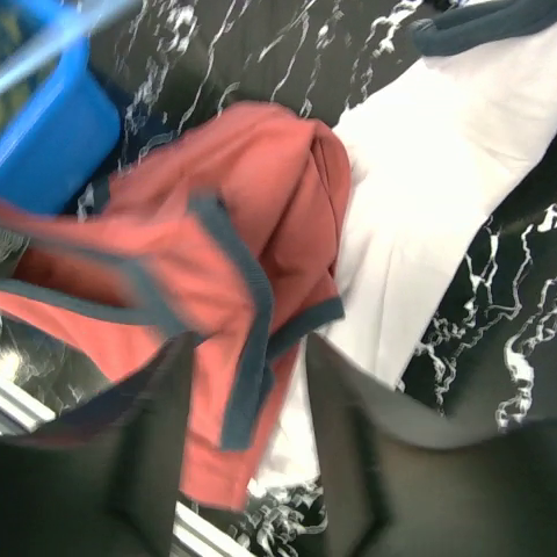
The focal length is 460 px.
sideways offset the white garment at (443, 142) vs gripper
Reply in plain English. Estimate: 5.4 in right.
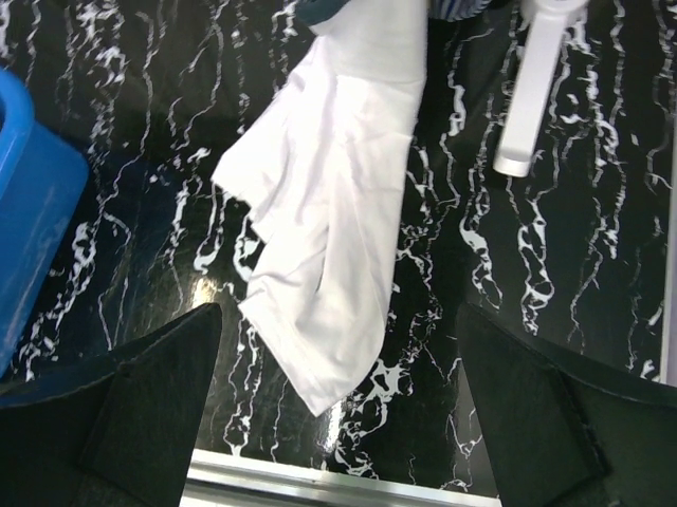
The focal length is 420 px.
sideways offset the blue bin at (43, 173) vs gripper
Reply in plain English. Estimate: 10.0 in left.
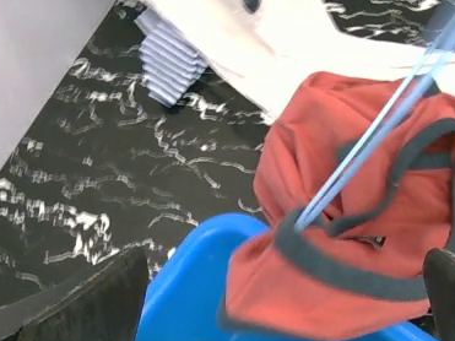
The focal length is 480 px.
sideways offset the red garment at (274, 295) vs gripper
Reply in plain English. Estimate: 0.4 in left.
